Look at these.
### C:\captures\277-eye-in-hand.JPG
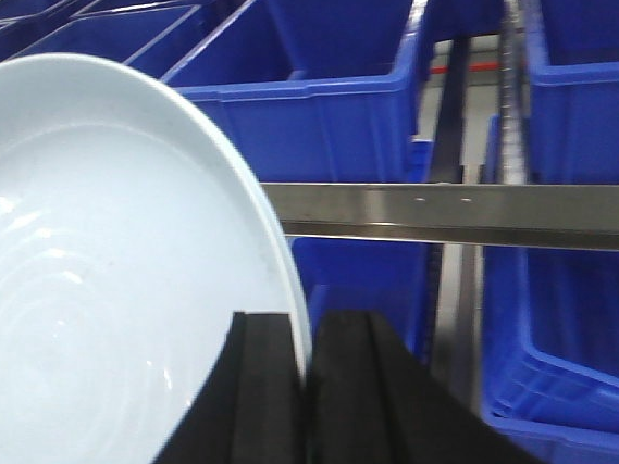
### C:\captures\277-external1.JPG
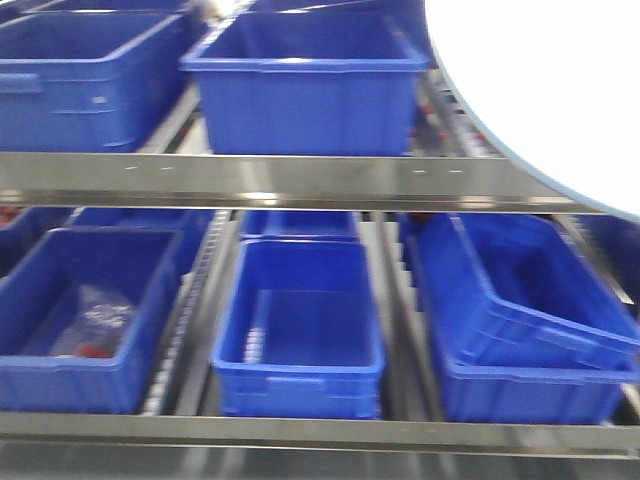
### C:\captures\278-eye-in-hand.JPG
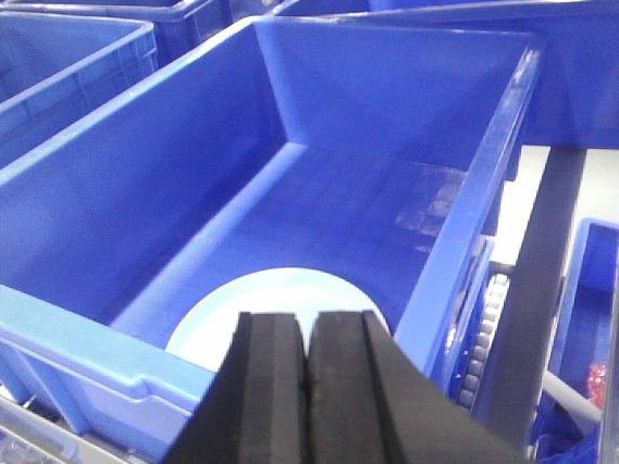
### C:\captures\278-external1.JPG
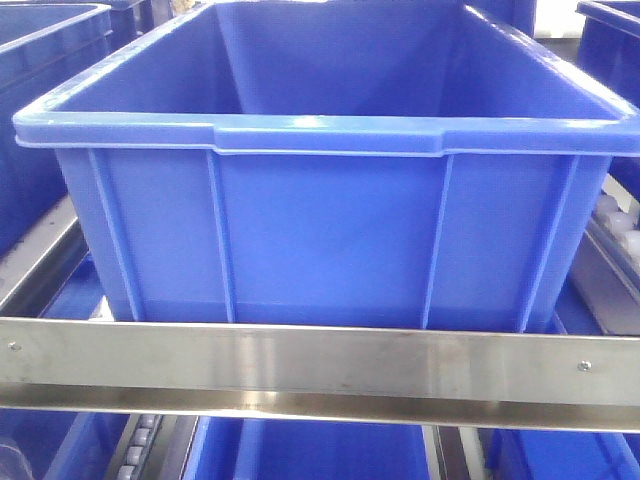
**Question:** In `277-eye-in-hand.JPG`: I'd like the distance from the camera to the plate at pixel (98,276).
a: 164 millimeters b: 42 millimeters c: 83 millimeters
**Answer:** a

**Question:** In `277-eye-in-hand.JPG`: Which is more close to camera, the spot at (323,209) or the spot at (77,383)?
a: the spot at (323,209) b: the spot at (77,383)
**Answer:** b

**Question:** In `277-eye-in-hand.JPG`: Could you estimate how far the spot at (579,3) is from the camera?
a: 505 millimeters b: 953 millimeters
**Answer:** b

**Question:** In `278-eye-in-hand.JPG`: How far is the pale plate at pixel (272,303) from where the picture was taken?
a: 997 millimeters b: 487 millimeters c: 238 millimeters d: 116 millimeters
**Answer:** b

